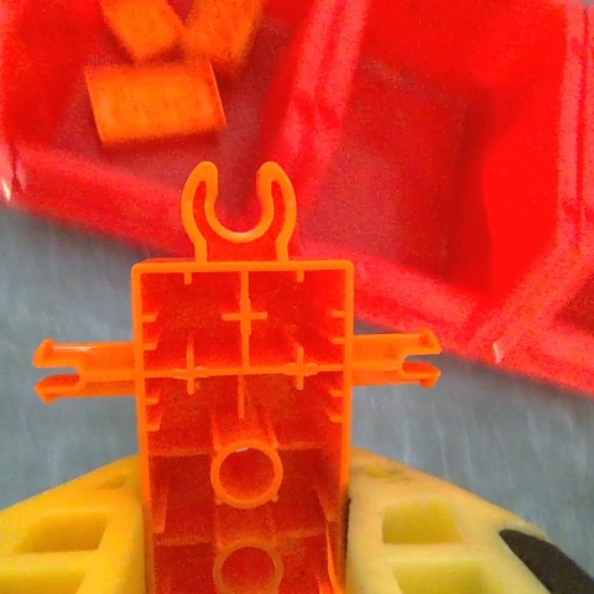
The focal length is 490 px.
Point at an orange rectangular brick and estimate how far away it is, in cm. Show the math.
Location: (167, 99)
Opposite edges: (92, 107), (217, 91)
Span in pixels = √((217 − 92)² + (107 − 91)²) = 126 px
True span ≈ 6.3 cm
Depth = focal length × true span ÷ span in pixels = 490 × 6.3 ÷ 126 = 24.5 cm
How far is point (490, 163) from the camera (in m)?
0.258
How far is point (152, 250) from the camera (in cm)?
23.9
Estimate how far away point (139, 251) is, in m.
0.237
